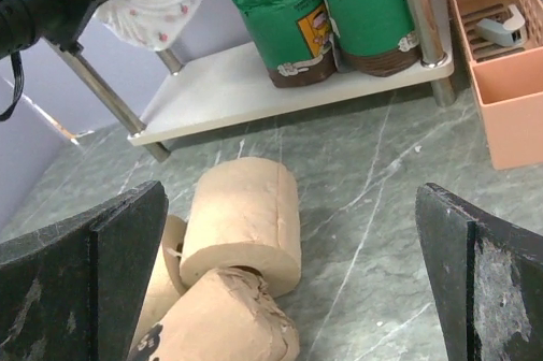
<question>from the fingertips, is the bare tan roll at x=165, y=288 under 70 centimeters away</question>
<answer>yes</answer>
